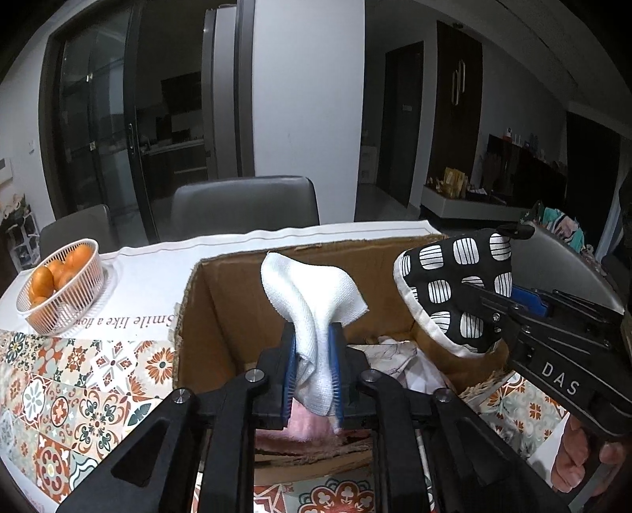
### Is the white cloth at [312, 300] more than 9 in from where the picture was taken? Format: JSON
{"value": false}

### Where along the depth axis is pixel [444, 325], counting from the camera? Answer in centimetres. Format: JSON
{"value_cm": 14.6}

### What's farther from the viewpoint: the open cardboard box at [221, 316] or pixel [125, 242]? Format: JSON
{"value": "pixel [125, 242]"}

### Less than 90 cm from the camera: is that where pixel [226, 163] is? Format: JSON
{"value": false}

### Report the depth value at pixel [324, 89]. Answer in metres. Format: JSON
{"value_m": 1.005}

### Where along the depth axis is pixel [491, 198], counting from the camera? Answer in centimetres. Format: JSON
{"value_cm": 207.3}

